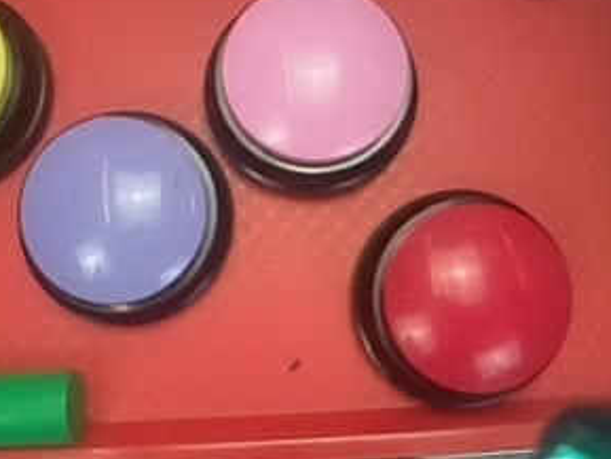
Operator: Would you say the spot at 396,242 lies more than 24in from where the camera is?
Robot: no
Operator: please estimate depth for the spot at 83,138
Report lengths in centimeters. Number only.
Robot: 26.0
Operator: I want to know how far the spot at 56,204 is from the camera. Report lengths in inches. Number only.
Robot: 10.1
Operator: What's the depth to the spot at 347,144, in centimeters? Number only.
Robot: 26.7
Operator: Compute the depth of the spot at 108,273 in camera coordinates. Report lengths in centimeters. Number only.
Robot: 25.3
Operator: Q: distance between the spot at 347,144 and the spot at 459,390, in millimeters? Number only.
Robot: 101
